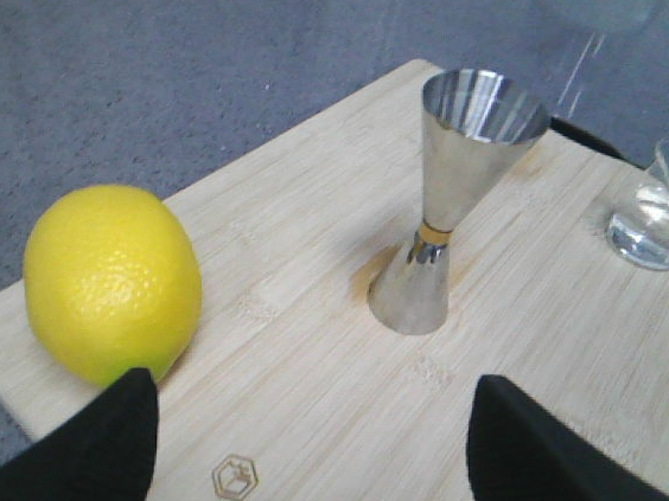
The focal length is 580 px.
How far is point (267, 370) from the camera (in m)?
0.257
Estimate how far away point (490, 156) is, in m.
0.209
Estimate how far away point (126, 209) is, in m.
0.225
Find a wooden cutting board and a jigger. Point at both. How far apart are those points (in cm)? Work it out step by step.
Wooden cutting board: pixel (345, 411), depth ≈ 24.8 cm
Jigger: pixel (482, 121), depth ≈ 23.2 cm
Offset across the image ≈ 13.1 cm
Depth offset = 24.8 - 23.2 = 1.6 cm
Distance = sqrt(offset across the image^2 + depth offset^2) = sqrt(13.1^2 + 1.6^2) = 13.2 cm
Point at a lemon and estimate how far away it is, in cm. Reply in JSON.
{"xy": [110, 269], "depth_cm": 20.8}
